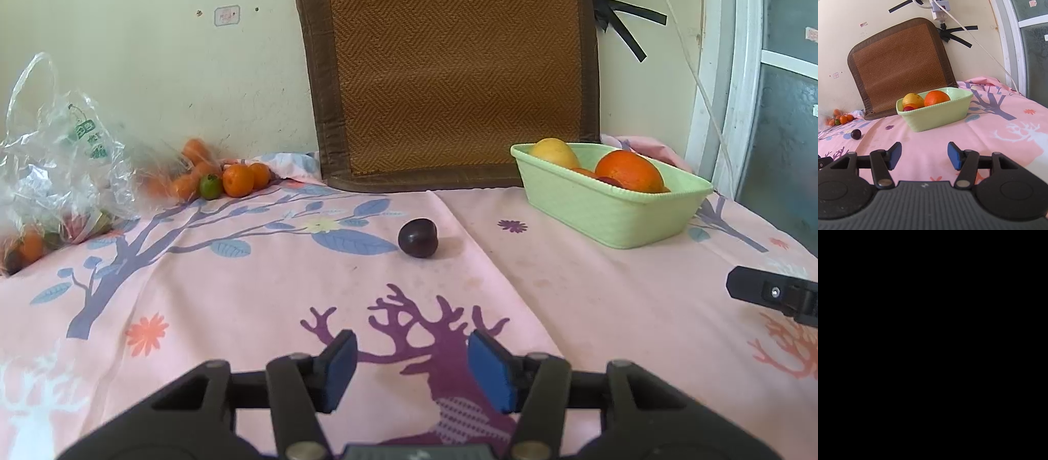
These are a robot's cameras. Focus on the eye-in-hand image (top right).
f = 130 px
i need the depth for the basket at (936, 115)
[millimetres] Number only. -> 259
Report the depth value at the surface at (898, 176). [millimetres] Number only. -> 162
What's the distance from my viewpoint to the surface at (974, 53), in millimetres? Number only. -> 469
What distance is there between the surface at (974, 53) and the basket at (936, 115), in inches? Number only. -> 14.2
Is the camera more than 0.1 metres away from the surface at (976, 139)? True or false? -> True.
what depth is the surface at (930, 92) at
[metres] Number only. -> 0.317
